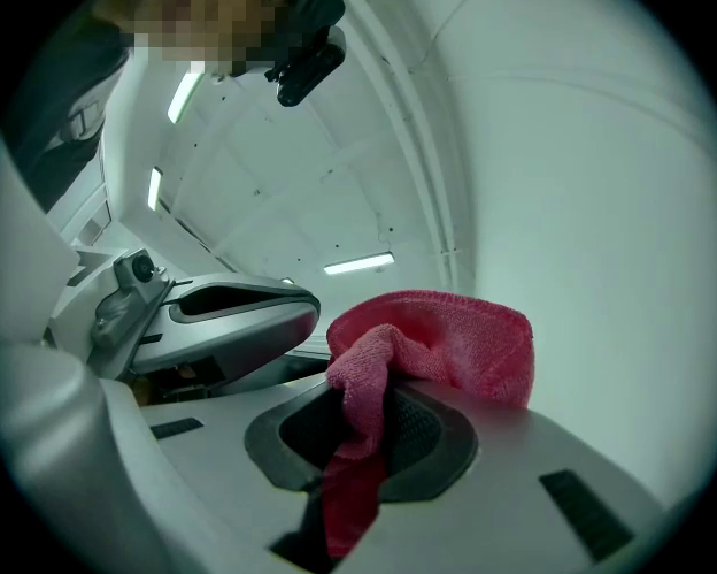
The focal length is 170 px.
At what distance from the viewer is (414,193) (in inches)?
75.17

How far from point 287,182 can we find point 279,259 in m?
1.751

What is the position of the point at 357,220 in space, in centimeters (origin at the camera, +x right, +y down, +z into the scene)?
(-1.1, -95.8, 240.2)

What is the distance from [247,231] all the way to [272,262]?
87.4 cm

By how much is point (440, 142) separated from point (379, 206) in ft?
3.523

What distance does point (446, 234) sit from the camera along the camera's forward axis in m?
1.721

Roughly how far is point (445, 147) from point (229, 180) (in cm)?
292.4

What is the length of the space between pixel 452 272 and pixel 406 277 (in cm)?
95.8

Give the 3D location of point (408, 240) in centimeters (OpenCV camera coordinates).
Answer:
(75.5, -69.8, 252.3)

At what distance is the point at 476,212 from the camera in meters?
1.397

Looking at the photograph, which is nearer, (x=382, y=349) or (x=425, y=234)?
(x=382, y=349)

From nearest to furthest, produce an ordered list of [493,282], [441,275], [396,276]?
1. [493,282]
2. [441,275]
3. [396,276]

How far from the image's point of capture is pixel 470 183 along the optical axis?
4.245 ft

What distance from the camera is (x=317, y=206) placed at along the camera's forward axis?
2305mm

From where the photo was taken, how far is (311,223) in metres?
2.574

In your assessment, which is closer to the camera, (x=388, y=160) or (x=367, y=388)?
(x=367, y=388)

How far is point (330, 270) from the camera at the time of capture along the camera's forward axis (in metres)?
2.640

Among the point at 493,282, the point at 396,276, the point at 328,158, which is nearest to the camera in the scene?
the point at 493,282

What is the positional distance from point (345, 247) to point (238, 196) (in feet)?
6.446

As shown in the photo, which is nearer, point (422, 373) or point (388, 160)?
point (422, 373)

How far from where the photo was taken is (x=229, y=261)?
3.822 metres

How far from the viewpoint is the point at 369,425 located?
0.229 ft

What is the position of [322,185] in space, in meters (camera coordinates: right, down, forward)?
(-0.469, -1.294, 2.026)
